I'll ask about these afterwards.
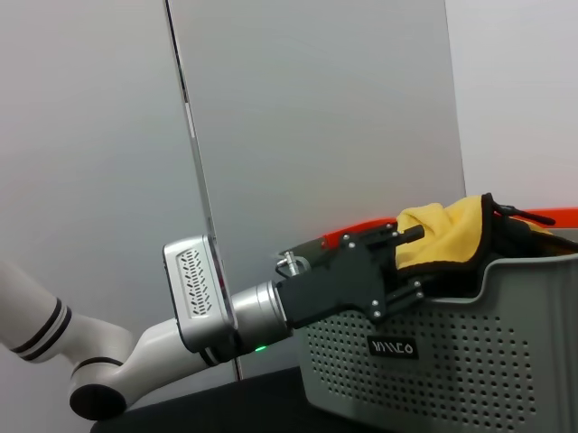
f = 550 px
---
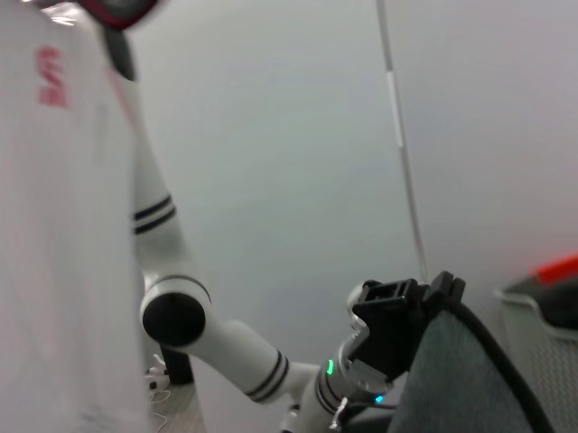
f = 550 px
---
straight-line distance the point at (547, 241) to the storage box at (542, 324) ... 20.6 cm
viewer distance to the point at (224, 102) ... 81.1 cm
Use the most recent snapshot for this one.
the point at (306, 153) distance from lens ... 81.0 cm
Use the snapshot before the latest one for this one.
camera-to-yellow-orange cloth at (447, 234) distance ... 50.0 cm
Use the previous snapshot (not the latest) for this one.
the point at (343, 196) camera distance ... 78.4 cm
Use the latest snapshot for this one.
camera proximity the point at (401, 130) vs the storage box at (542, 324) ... the storage box at (542, 324)
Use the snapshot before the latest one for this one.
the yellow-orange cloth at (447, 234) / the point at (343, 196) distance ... 29.6 cm
